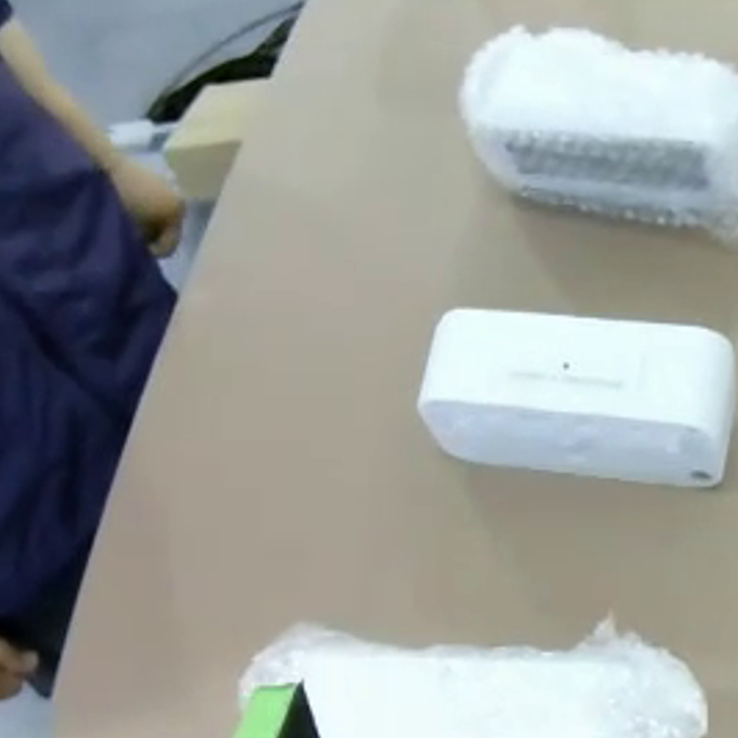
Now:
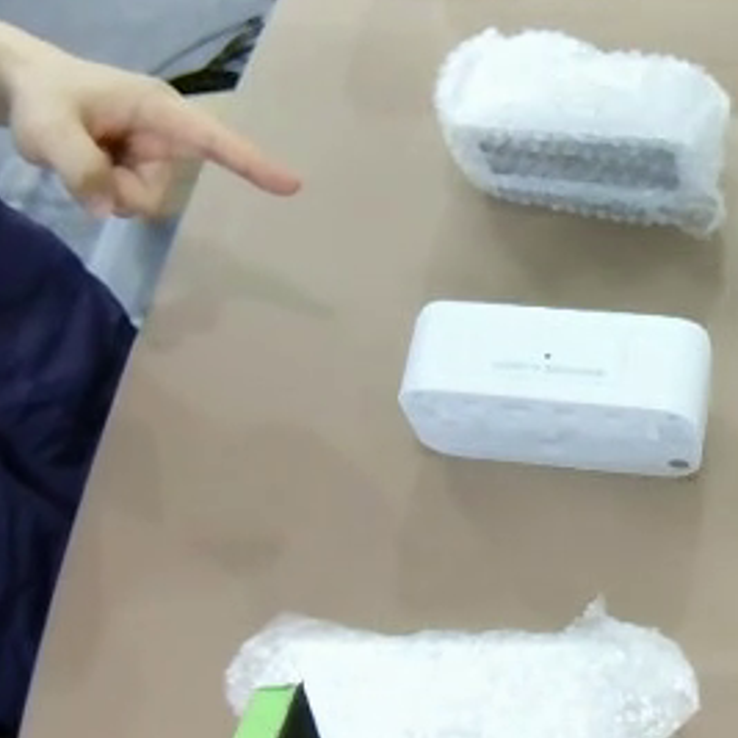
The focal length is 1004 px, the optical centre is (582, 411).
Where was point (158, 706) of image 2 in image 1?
[180, 708]
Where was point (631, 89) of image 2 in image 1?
[658, 90]
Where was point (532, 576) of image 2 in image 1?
[551, 585]
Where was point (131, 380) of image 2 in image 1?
[158, 380]
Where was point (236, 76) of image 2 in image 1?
[273, 65]
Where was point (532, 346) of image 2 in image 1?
[550, 356]
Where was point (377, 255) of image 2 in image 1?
[404, 256]
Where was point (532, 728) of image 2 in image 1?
out of view
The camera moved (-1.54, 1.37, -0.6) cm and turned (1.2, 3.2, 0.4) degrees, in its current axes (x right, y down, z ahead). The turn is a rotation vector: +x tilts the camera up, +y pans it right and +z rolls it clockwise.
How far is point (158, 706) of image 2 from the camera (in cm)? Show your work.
In image 1: (180, 708)
Lens distortion: too large to triangulate
Depth by eye ≈ 43.7 cm
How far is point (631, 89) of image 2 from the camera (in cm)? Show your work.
In image 1: (658, 90)
Lens distortion: too large to triangulate
Depth by eye ≈ 49.7 cm
